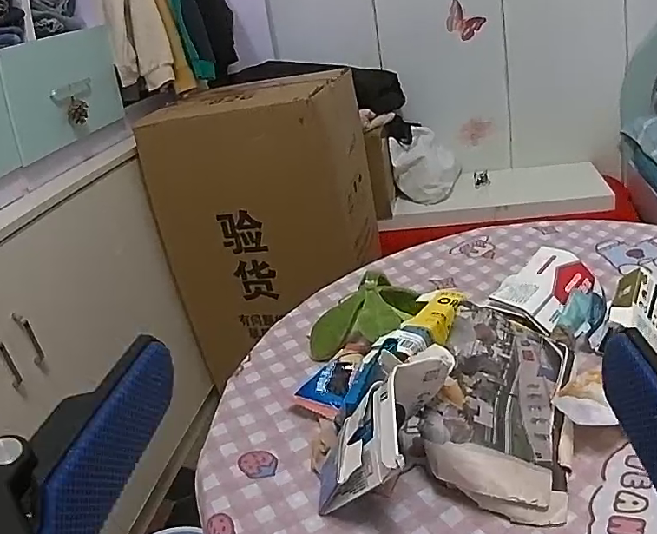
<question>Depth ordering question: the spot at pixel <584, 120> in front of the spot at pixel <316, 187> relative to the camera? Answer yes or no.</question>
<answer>No.</answer>
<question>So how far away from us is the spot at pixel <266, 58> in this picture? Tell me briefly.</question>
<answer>1.62m.</answer>
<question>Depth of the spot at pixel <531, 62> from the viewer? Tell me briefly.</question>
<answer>Maybe 1.49m.</answer>
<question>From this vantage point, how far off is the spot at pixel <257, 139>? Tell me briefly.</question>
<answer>Looks like 1.04m.</answer>
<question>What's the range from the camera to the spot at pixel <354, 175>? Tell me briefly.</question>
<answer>1.21m, roughly.</answer>
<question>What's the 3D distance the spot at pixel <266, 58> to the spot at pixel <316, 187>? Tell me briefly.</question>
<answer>Roughly 0.76m in a straight line.</answer>
